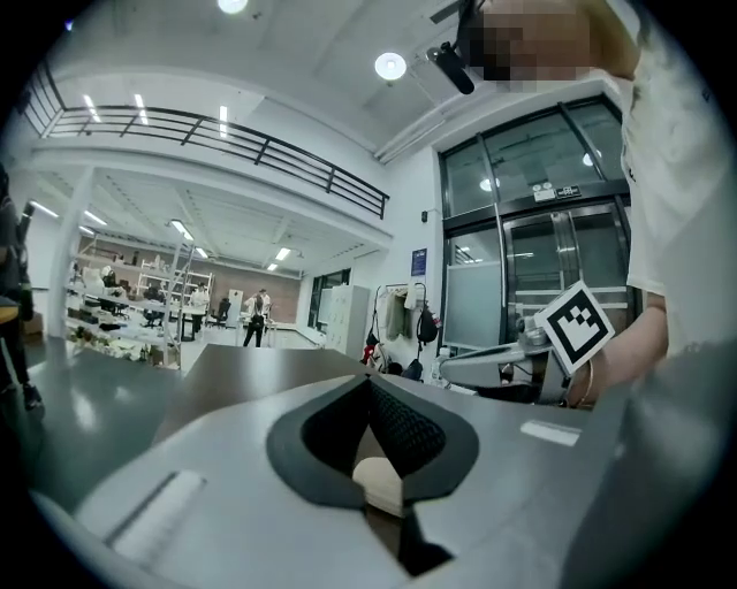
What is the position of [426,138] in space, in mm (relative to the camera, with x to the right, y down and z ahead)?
(1263, -3379, 2954)

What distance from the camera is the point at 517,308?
1.81 metres

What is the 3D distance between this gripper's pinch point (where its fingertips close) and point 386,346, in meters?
3.02

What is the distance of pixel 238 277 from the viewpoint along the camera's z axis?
18.772ft

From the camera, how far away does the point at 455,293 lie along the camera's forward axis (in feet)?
8.44

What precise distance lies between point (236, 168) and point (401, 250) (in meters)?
2.92

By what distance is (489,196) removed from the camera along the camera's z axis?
2314 mm

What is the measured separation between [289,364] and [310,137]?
155.95 inches

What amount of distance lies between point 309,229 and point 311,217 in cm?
108.1

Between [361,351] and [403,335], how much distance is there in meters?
1.22

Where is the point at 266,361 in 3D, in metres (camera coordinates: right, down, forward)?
(-0.497, 0.338, 0.742)

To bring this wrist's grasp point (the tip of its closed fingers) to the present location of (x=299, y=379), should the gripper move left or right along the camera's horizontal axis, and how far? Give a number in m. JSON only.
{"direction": "left", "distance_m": 0.286}

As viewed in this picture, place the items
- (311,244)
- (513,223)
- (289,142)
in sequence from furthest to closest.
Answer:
1. (311,244)
2. (289,142)
3. (513,223)

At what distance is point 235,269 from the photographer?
565.1cm

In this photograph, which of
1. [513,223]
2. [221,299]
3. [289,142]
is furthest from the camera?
[221,299]

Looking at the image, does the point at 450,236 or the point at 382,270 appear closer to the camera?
the point at 450,236

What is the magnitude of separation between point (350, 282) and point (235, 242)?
136.29 inches

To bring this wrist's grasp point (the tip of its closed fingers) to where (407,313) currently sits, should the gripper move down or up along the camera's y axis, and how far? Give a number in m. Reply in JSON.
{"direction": "down", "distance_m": 0.271}

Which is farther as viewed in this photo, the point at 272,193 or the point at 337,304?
the point at 337,304

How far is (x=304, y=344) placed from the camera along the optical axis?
5505 mm

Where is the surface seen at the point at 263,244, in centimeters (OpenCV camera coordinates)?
(-284.2, -130.1, 417.2)

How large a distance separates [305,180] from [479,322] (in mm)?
3584

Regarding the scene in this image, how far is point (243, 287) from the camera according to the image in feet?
19.09

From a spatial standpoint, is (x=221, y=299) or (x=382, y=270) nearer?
(x=382, y=270)

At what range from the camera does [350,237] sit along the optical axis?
3.08m

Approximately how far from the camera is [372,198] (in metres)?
3.53

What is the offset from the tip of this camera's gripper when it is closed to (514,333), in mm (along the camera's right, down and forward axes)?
(1832, 460, 1687)
